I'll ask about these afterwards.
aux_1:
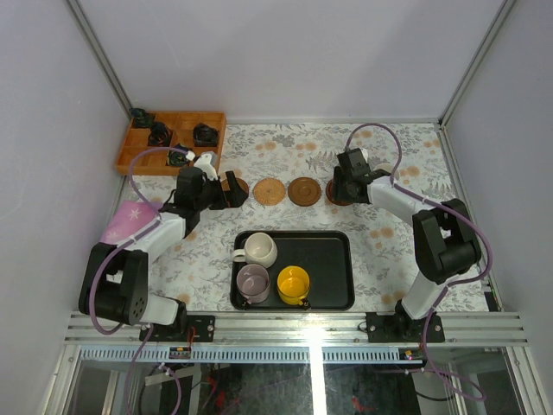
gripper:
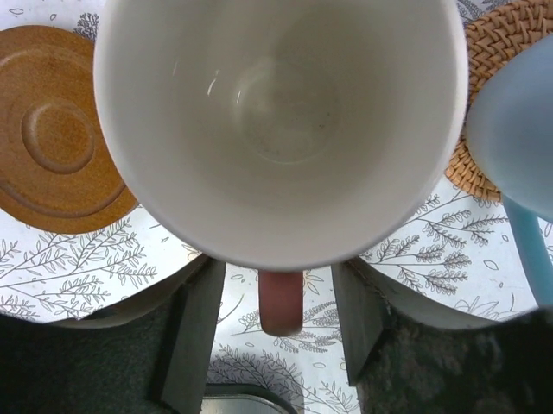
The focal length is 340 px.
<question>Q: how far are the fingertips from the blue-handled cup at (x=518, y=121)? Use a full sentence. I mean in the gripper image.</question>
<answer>Measured at the fingertips, my distance to the blue-handled cup at (x=518, y=121) is 4 inches.</answer>
